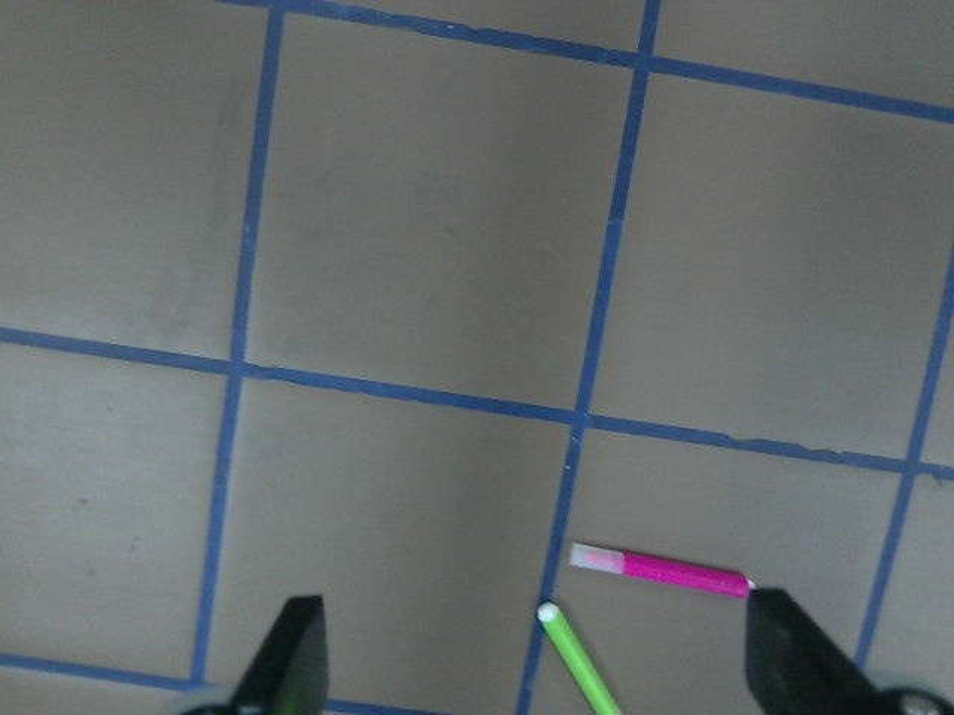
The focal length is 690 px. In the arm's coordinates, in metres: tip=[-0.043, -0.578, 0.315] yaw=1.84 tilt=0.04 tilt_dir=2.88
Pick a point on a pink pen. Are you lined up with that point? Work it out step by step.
Pink pen: at (683, 574)
Spot straight below the gripper: (489, 406)
Offset right in the image ≈ 0.134 m
Offset up in the image ≈ -0.122 m
Image right, in the arm's axes = (cos(yaw), sin(yaw)) = (cos(1.84), sin(1.84)) = (-0.266, 0.964)
Image up, in the arm's axes = (-sin(yaw), cos(yaw)) = (-0.964, -0.266)
Move = offset right × image right + offset up × image up = 0.134 × (-0.266, 0.964) + (-0.122) × (-0.964, -0.266) = (0.082, 0.162) m
New position = tip + move = (-0.043, -0.578) + (0.082, 0.162) = (0.039, -0.416) m
Length of the move = √(0.082² + 0.162²) = 0.182 m
Lined up (within 0.02 m)? 0.182 ≥ 0.02, so no
